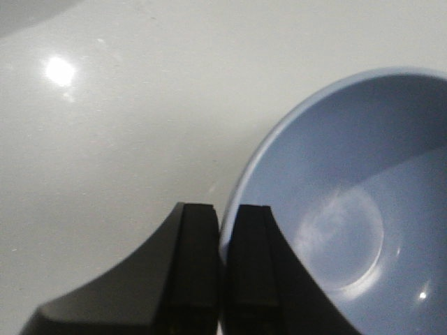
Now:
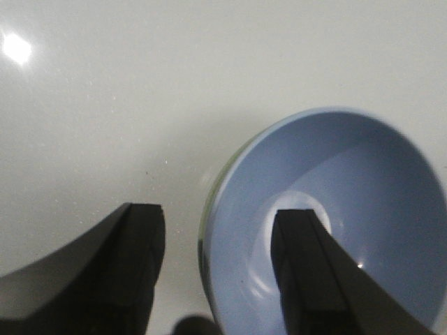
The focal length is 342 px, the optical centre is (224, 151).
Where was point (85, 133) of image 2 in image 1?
[174, 127]
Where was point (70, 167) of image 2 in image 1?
[163, 153]
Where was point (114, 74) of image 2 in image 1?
[197, 83]
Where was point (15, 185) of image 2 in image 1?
[122, 164]
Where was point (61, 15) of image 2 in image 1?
[160, 38]
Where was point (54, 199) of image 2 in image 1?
[150, 176]
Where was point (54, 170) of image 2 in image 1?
[150, 154]
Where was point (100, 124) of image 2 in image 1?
[185, 121]
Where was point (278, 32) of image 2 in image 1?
[324, 53]
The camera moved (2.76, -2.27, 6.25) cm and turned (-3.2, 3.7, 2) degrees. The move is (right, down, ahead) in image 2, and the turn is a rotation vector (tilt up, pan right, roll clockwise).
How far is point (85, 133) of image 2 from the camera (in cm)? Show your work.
In image 1: (174, 127)
Lens distortion: small
Without the rotation = (174, 127) rotated by (3.2, -3.7, -2) degrees = (150, 109)
Shift in x = 150 - 85 = 65 px
Pixels from centre = 150 - 224 = -74 px
Depth = (focal length * move right - pixels from centre * move ahead) / shift = (342 * 2.76 - (-74) * 6.25) / 65 = (943.92 - (-462.5)) / 65 = 1406.42 / 65 = 21.6 cm
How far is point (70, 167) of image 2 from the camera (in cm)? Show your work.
In image 1: (163, 153)
Lens distortion: small
Without the rotation = (163, 153) rotated by (3.2, -3.7, -2) degrees = (140, 136)
Shift in x = 140 - 70 = 70 px
Pixels from centre = 140 - 224 = -84 px
Depth = (focal length * move right - pixels from centre * move ahead) / shift = (342 * 2.76 - (-84) * 6.25) / 70 = (943.92 - (-525)) / 70 = 1468.92 / 70 = 21.0 cm
